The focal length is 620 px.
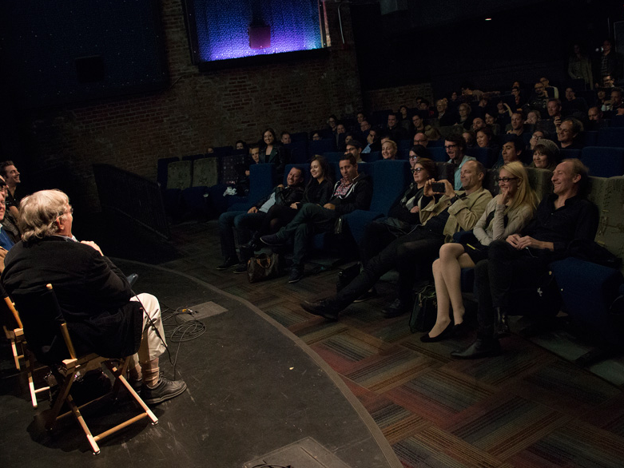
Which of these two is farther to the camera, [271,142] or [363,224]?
[271,142]

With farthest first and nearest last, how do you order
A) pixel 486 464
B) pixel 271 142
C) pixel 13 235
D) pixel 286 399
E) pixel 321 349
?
pixel 271 142 → pixel 13 235 → pixel 321 349 → pixel 286 399 → pixel 486 464

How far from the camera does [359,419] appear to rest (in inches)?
113

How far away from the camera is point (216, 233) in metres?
7.64

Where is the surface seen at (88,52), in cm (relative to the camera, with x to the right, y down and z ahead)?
(-365, -297, 1013)

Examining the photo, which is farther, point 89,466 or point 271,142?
point 271,142

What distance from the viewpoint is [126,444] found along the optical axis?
2839 mm

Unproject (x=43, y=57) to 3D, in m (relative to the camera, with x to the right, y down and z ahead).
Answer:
(-4.29, -2.83, 9.92)

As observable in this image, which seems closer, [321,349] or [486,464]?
[486,464]

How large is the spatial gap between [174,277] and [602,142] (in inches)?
155

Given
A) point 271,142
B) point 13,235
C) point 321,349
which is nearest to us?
point 321,349

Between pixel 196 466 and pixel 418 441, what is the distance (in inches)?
37.7

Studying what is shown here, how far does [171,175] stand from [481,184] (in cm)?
616

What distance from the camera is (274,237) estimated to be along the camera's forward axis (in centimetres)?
549

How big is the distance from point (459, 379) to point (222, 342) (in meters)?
1.55

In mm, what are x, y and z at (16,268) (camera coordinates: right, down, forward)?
(-1305, 154, 2727)

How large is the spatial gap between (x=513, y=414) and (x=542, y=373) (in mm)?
446

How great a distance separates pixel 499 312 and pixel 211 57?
28.9 feet

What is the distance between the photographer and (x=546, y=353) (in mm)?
3351

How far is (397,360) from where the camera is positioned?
3.51 meters

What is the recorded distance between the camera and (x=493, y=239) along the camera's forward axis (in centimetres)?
370

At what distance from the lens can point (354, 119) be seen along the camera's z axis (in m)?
11.1

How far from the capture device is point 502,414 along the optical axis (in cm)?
281
